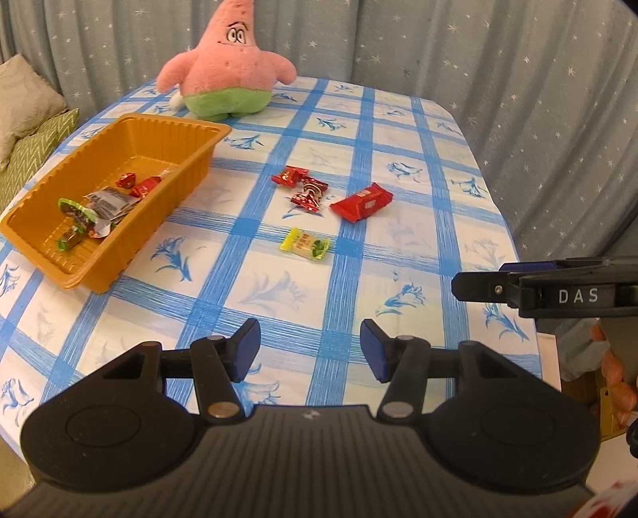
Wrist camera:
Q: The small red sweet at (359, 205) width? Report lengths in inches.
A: approximately 1.2 in
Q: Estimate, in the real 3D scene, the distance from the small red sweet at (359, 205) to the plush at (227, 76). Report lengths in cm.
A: approximately 29.7 cm
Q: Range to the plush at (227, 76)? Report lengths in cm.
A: approximately 39.1 cm
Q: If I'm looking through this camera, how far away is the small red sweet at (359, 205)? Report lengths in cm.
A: approximately 32.4 cm
